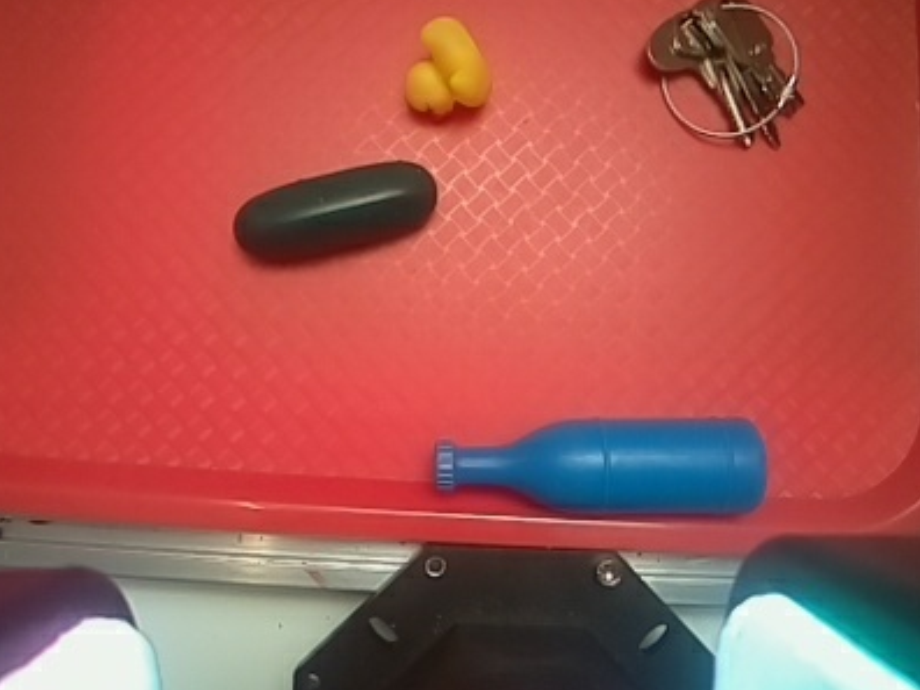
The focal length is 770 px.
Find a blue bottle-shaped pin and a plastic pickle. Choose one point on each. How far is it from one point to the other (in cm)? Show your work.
Blue bottle-shaped pin: at (609, 463), depth ≈ 27.3 cm
Plastic pickle: at (333, 210), depth ≈ 29.5 cm
Offset in the image plane ≈ 13.8 cm
Depth offset = 29.5 − 27.3 = 2.2 cm
Distance = √(offset in the image plane² + depth offset²) = √(13.8² + 2.2²) = 14.0 cm
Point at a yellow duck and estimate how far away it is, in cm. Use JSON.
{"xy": [447, 68], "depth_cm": 30.4}
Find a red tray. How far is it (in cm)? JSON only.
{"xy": [124, 40], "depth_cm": 32.0}
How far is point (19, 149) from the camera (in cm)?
31.6
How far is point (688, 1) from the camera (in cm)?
32.0
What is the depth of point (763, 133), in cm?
31.5
